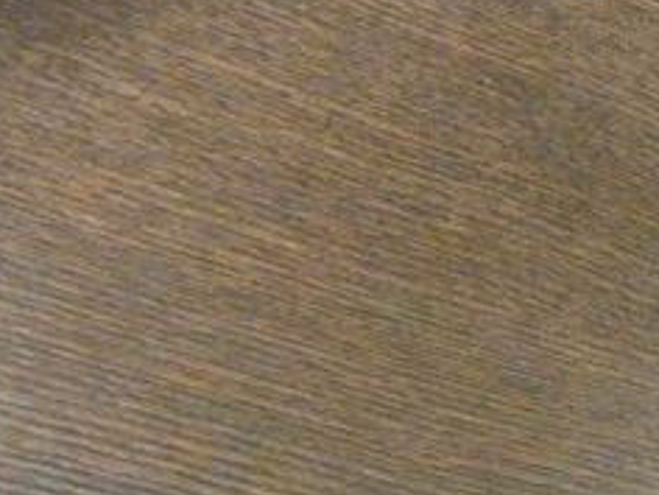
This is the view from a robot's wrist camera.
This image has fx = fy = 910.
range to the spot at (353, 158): 19.0 centimeters
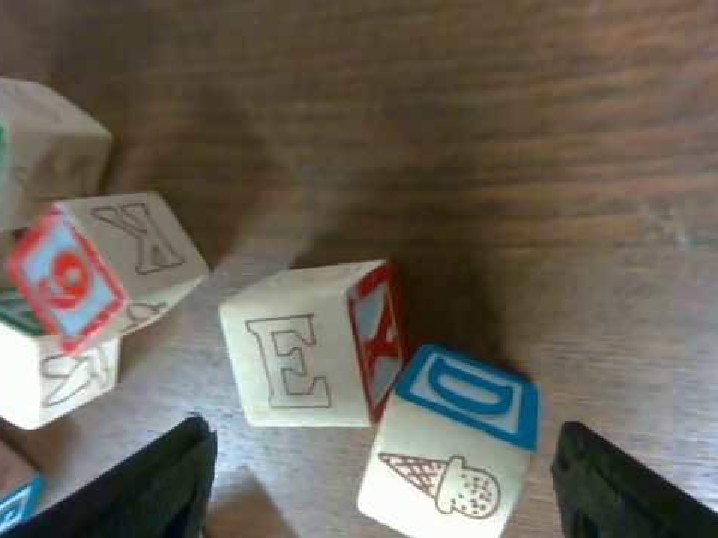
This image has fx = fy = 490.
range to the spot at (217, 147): 13.1 centimeters
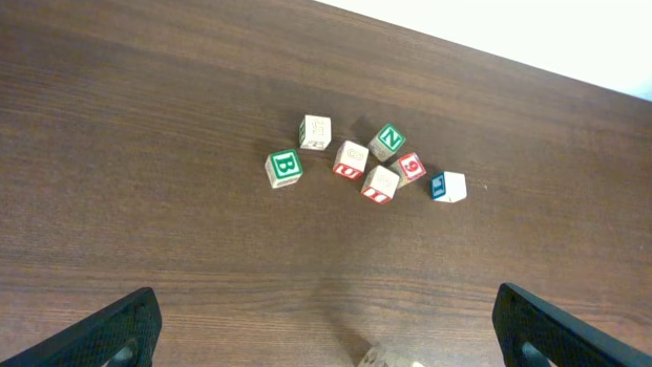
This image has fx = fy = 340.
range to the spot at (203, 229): 34.7 centimeters
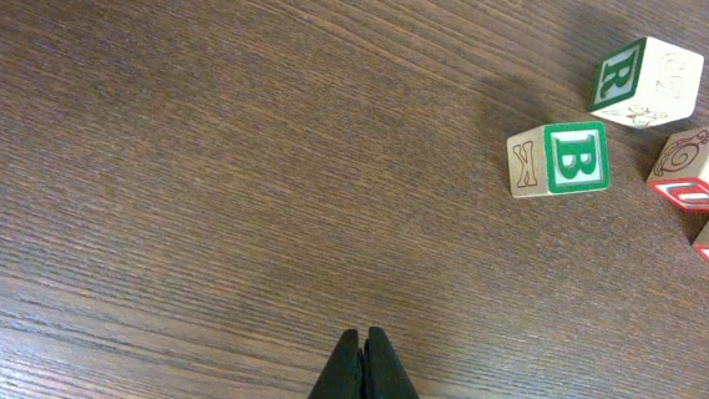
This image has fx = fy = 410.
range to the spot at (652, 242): 20.6 centimeters
